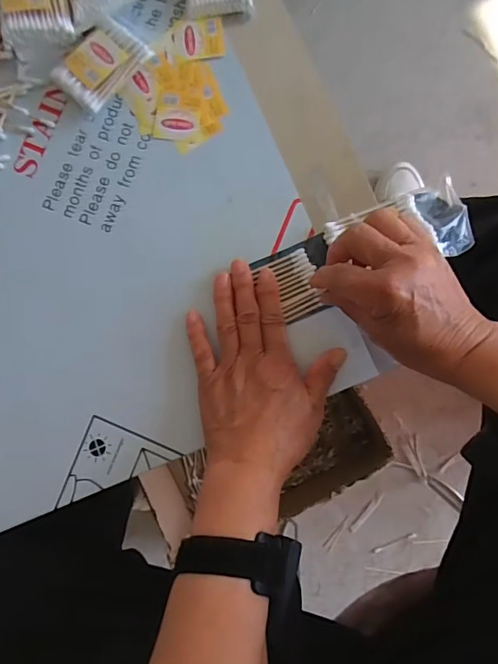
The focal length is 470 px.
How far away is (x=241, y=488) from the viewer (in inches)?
12.37

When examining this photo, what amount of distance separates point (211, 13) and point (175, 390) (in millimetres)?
329

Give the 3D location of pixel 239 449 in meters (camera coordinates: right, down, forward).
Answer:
(-0.007, 0.083, 0.331)

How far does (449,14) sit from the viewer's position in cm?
86.8

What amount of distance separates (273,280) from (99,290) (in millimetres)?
155

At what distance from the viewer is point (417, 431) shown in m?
0.787

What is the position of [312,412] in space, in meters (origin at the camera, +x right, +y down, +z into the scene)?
(0.047, 0.059, 0.349)

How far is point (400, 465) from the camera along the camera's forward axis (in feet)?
2.595

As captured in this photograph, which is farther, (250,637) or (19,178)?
(19,178)

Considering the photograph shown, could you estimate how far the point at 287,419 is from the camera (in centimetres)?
34.0

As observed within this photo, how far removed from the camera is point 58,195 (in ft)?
1.354

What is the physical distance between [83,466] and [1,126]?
12.06 inches

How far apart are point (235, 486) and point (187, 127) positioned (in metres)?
0.299

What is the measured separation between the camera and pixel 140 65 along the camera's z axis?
1.334ft

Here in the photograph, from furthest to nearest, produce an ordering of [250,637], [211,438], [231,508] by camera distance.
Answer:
[211,438] → [231,508] → [250,637]

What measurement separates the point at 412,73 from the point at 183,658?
3.169ft

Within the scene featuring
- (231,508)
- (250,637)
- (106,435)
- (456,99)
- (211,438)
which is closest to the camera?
(250,637)

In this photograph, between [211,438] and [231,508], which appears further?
[211,438]

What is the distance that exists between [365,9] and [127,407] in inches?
34.99

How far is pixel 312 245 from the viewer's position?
390 millimetres

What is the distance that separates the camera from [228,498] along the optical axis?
310 millimetres

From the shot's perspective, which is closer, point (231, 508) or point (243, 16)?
point (231, 508)

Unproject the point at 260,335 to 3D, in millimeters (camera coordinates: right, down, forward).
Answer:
(9, 2, 370)
